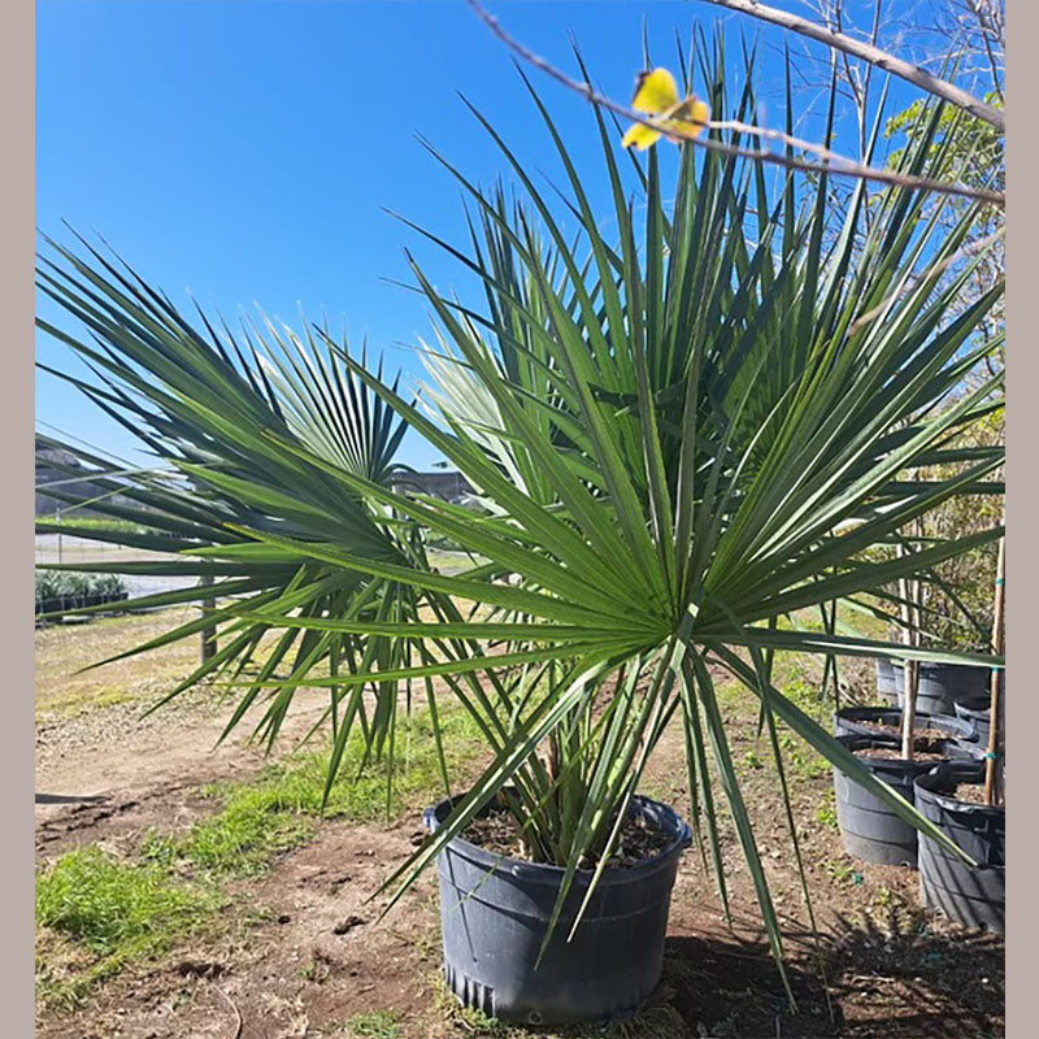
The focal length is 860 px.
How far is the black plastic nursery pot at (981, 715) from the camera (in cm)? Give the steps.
Opposite edges: (1004, 683), (983, 747)
Real span ≈ 26.5 cm
Span in pixels = √((1004 - 983)² + (747 - 683)²) = 67 px
Depth = focal length × real span / span in pixels = 860 × 26.5 / 67 = 340.1 cm
